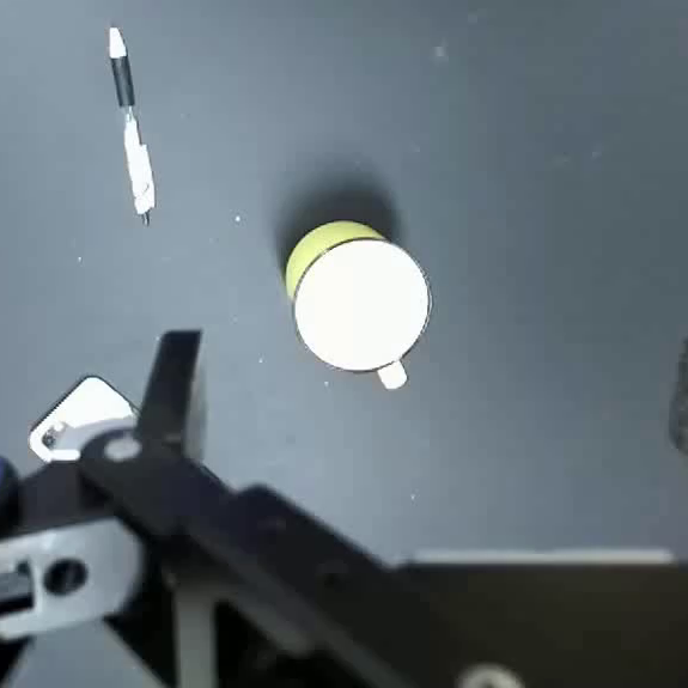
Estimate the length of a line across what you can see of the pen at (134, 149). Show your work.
Physical span ≈ 14.2 cm
Edge pixels: (113, 26), (148, 223)
Apparent span = √((148 − 113)² + (223 − 26)²) = 200 px
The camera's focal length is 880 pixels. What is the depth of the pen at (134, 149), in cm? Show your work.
Depth = focal length × physical span / apparent span = 880 × 14.2 / 200 = 62.5 cm
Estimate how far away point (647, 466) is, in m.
0.759
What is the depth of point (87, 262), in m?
0.653
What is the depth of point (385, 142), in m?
0.657
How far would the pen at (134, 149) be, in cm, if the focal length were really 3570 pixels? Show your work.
Depth = focal length × physical span / apparent span = 3570 × 14.2 / 200 = 253.5 cm
